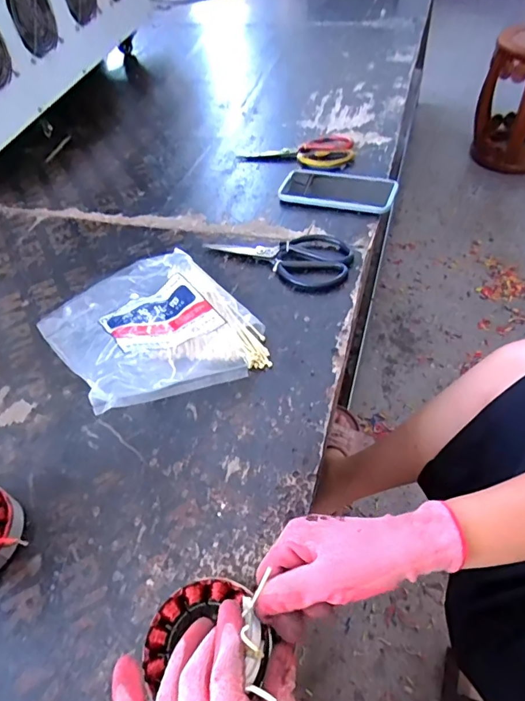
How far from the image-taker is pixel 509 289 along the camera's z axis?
1.265 m

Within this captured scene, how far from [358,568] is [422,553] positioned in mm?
45

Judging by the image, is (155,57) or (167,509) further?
(155,57)

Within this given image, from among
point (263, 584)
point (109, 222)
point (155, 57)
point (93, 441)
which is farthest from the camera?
point (155, 57)

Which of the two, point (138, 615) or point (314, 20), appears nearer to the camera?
point (138, 615)

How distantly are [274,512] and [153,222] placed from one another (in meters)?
0.484

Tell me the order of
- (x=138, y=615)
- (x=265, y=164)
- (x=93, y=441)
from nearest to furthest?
(x=138, y=615) < (x=93, y=441) < (x=265, y=164)

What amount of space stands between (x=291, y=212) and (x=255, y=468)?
41.5 cm

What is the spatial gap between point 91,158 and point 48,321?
1.449 ft

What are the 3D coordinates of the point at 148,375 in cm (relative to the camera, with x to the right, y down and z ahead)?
(-10.8, 2.5, 42.6)

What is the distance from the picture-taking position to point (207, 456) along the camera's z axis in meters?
0.422

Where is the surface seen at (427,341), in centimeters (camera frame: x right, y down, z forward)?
(44.0, -2.1, 117.4)

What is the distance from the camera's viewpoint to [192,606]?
1.023 feet

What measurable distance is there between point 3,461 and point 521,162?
178.1 centimetres

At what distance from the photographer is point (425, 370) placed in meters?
1.121

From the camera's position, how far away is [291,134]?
2.768 ft

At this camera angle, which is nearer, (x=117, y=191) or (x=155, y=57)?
(x=117, y=191)

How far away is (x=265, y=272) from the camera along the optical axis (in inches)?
23.10

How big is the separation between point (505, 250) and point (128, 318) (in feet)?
4.143

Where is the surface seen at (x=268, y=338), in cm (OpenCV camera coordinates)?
(0.8, -1.2, 50.8)

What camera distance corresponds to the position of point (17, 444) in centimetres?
45.8

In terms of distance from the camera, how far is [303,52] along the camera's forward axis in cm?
110.5

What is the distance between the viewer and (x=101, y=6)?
3.293ft
